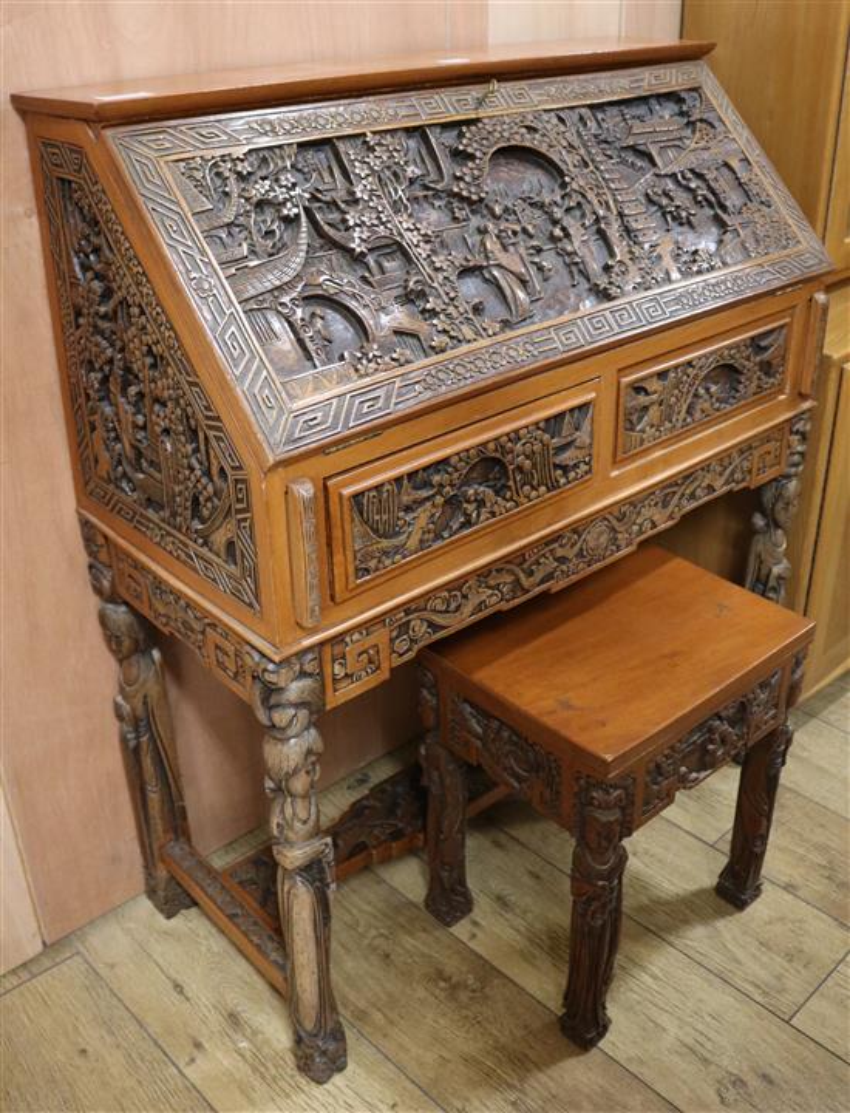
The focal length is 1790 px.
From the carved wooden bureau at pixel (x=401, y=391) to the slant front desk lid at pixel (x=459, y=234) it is 0.28 m.
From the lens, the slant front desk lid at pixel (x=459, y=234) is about 2.19 m away.
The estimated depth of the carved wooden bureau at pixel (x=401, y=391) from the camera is 2.03 m.
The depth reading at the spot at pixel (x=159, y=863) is 2.63 m.
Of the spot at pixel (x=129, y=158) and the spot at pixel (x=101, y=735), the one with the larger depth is the spot at pixel (x=101, y=735).
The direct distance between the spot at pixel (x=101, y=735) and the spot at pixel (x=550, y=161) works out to 1.00 m.
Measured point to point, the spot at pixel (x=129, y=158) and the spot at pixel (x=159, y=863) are 1.10 m apart.
